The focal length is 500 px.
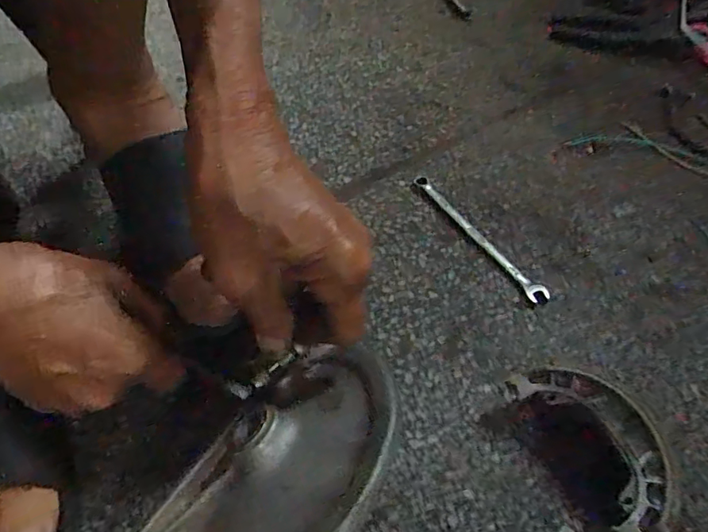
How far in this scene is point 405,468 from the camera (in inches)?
11.66

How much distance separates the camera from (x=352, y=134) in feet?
1.496

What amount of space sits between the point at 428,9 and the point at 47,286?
52.2cm

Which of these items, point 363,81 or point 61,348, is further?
point 363,81

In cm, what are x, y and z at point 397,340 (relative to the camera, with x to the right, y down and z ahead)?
(3.0, 5.1, 34.3)

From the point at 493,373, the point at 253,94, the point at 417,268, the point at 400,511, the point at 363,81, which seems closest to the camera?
the point at 253,94

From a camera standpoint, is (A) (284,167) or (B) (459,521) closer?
(A) (284,167)

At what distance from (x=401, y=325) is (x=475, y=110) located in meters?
0.253

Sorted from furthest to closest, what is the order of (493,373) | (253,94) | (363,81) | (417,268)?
(363,81), (417,268), (493,373), (253,94)

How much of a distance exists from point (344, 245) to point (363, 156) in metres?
0.241

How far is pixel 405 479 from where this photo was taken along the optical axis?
0.292 metres

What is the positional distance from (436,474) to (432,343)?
0.084 meters

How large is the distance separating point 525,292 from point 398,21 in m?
0.352

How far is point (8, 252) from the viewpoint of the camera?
221mm

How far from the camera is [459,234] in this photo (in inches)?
15.47

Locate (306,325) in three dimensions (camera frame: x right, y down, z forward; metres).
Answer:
(-0.023, 0.029, 0.246)

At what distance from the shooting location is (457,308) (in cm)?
36.2

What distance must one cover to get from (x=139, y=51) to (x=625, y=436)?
1.273 feet

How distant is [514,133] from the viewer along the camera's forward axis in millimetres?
468

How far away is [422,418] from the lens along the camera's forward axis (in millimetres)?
313

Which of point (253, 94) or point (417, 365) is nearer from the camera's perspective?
point (253, 94)

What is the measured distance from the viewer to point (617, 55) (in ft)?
1.482

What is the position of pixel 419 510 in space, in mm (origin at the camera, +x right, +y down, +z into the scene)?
(37, 138, 285)
